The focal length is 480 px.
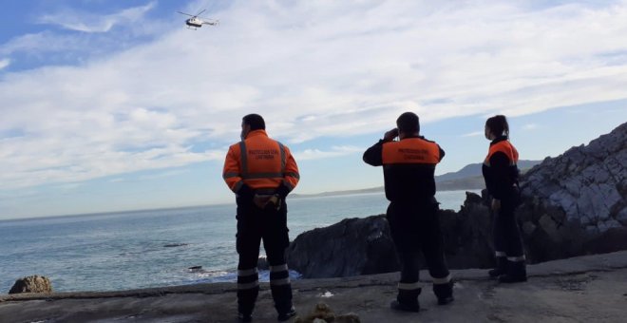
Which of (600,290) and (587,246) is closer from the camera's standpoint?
(600,290)

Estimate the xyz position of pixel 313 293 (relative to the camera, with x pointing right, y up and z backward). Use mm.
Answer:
(7, -1893, -6863)

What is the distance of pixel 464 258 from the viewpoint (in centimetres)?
1917

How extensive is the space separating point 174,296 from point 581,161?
13.0 m

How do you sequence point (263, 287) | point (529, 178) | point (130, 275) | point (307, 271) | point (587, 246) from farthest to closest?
point (130, 275) > point (307, 271) > point (529, 178) > point (587, 246) > point (263, 287)

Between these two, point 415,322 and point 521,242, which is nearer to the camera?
point 415,322

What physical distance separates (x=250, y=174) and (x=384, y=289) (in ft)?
9.16

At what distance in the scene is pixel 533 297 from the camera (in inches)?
226

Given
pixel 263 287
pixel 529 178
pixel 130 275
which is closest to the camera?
pixel 263 287

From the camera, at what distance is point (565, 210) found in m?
13.8

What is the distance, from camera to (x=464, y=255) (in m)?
19.3

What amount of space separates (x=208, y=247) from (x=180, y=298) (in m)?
50.2

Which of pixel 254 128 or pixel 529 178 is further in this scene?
pixel 529 178

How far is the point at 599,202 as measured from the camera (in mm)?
12938

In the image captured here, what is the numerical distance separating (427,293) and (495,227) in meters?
1.41

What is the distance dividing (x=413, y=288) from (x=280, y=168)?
2.00m

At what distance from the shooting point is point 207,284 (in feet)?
26.3

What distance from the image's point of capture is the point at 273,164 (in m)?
5.39

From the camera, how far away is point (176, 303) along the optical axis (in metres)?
6.70

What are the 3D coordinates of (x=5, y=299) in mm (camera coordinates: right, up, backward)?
(-5044, -2262, -7805)

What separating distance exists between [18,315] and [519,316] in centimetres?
645

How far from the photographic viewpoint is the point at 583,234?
1277cm

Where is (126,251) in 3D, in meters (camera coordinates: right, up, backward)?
(-23.10, -11.11, -59.03)
